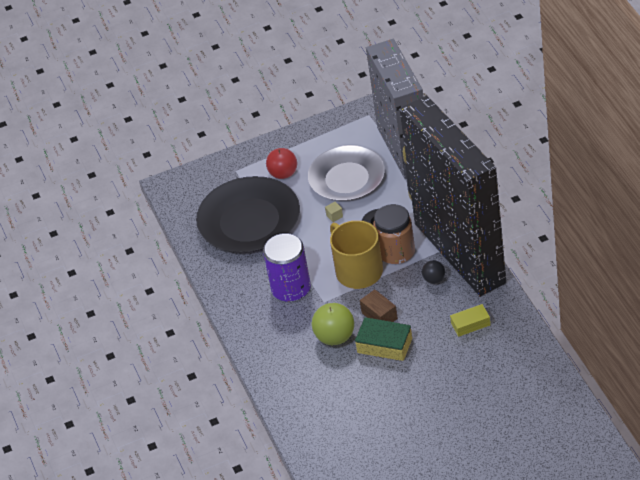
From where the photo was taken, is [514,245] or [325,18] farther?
[325,18]

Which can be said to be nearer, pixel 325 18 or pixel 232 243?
pixel 232 243

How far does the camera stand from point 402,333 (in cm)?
382.1

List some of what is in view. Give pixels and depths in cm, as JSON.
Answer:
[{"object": "can", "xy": [287, 267], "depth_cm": 388.2}, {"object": "block", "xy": [470, 320], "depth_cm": 383.9}]

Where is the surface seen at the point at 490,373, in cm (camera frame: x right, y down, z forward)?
(29.7, 23.3, 378.0)

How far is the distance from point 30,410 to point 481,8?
1711 mm

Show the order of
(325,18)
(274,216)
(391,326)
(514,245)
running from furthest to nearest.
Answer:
1. (325,18)
2. (514,245)
3. (274,216)
4. (391,326)

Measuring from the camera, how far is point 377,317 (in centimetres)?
386.5

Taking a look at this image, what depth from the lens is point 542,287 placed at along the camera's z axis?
16.927 ft

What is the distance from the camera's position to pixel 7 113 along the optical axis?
5823 millimetres

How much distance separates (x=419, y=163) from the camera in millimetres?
3871

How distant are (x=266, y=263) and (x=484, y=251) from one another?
39.4cm

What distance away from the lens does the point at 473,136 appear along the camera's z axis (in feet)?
18.18

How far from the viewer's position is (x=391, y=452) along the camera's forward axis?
12.097 feet

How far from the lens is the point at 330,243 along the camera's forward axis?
391.8cm

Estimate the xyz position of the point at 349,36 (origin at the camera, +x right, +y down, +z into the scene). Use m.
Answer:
(0.080, -0.551, 5.868)

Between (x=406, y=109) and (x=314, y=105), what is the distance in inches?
73.93

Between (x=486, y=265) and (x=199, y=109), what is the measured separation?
2.02 meters
